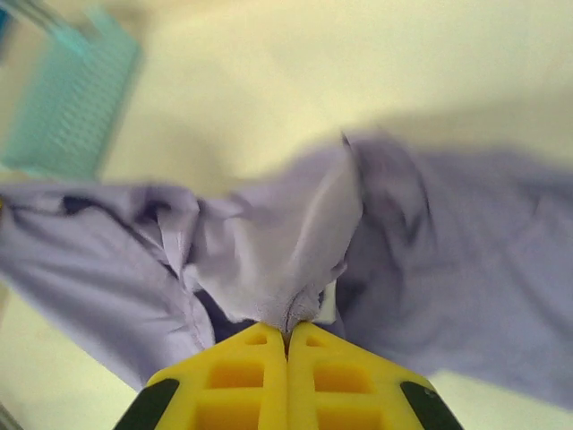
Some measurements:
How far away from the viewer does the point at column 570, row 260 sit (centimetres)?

23.3

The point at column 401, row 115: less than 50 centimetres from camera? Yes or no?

Yes

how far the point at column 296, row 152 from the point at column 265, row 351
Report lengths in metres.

0.336

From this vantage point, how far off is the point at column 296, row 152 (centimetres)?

39.5

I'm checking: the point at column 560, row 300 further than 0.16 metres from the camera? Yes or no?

Yes

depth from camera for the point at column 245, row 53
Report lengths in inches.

19.4

